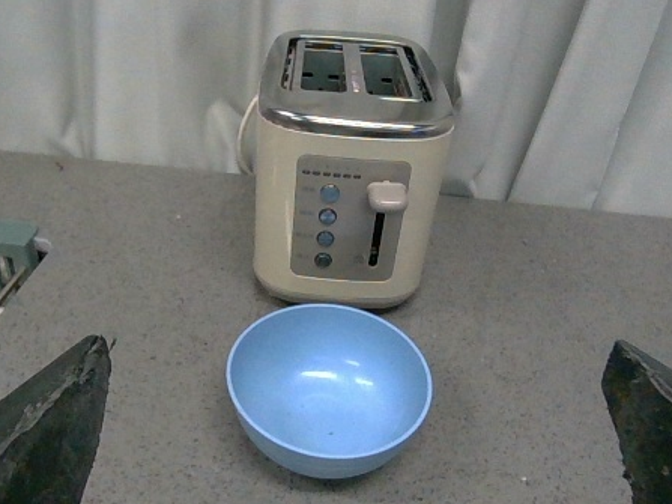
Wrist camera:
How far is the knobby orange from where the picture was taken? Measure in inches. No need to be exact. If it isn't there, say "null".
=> null
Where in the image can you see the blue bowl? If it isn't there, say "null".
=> x=328, y=388
